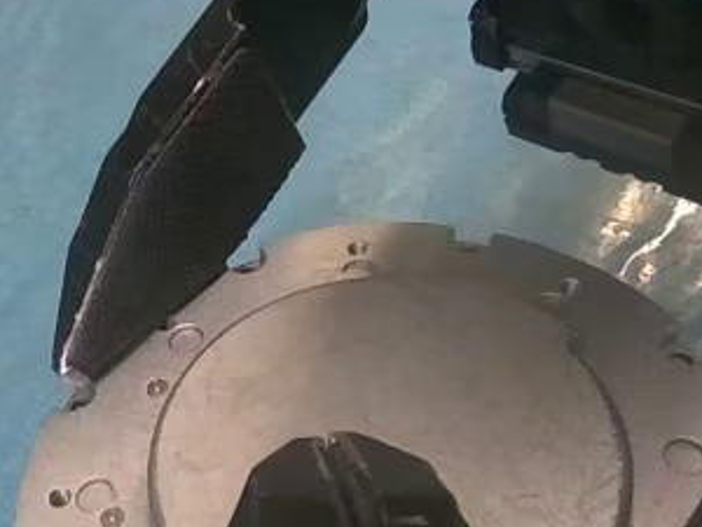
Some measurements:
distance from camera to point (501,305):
127 mm
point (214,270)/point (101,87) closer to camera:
Point (214,270)
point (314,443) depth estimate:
95 mm
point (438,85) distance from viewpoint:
244 mm
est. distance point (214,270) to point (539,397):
53 mm
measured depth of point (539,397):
114 mm
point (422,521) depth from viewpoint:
75 mm
